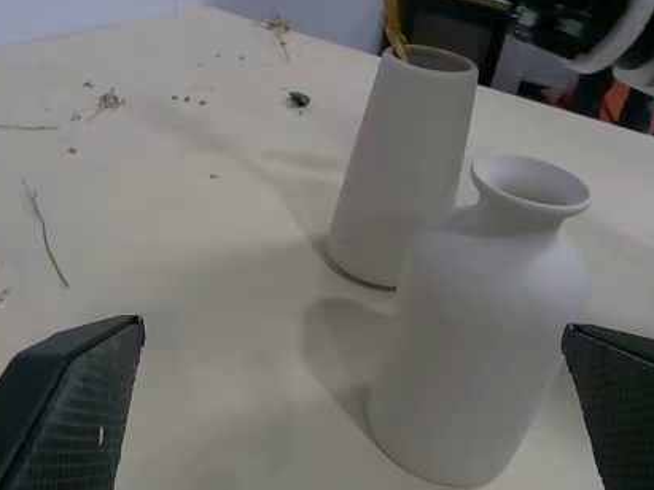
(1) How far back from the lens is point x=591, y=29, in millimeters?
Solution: ~339 mm
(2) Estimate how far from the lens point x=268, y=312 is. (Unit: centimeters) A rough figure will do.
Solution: ~37 cm
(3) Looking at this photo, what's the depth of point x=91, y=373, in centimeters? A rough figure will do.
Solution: ~8 cm
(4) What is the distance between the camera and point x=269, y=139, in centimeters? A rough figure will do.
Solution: ~59 cm
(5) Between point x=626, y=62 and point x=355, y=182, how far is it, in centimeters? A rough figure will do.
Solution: ~17 cm
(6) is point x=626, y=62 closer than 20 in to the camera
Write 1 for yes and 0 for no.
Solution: 1
